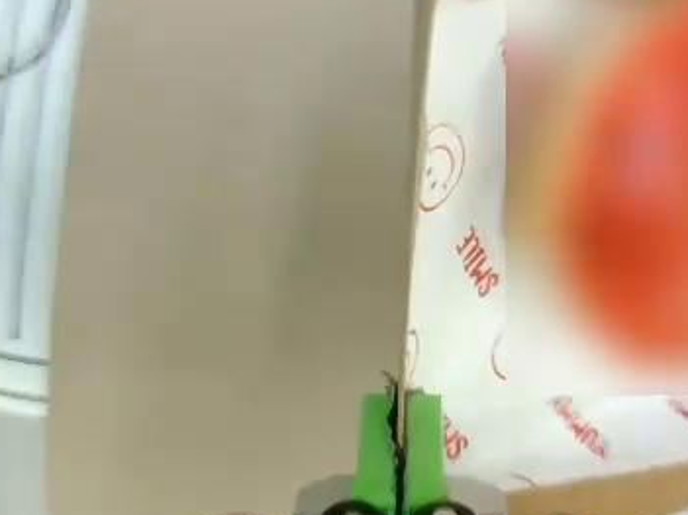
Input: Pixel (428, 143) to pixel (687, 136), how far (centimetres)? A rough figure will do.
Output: 6 cm.
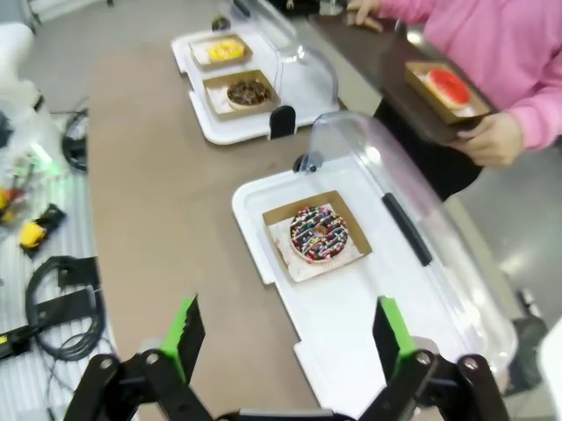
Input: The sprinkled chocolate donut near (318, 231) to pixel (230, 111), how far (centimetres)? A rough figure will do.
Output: 31 cm.
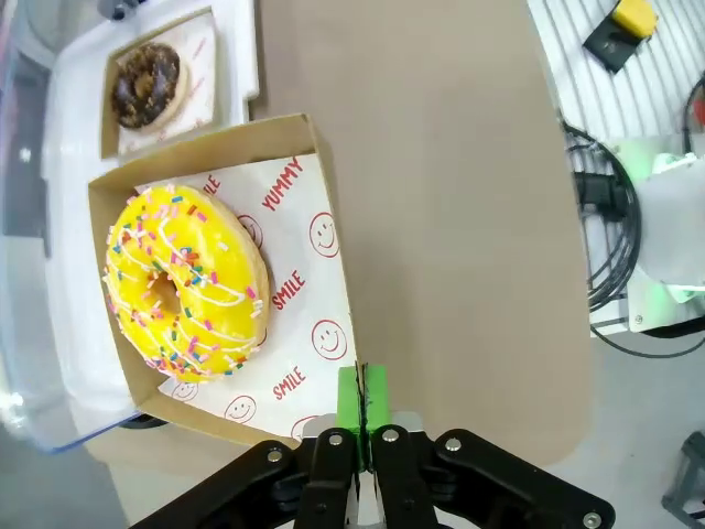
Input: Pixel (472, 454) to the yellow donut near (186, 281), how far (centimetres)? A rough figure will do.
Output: 12 cm.
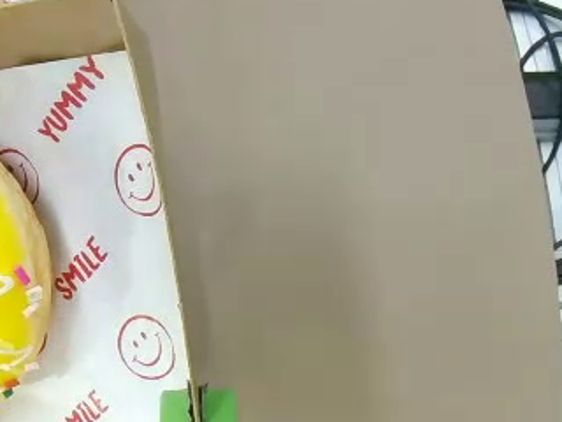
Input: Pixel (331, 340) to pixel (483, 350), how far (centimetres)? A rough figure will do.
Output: 9 cm.
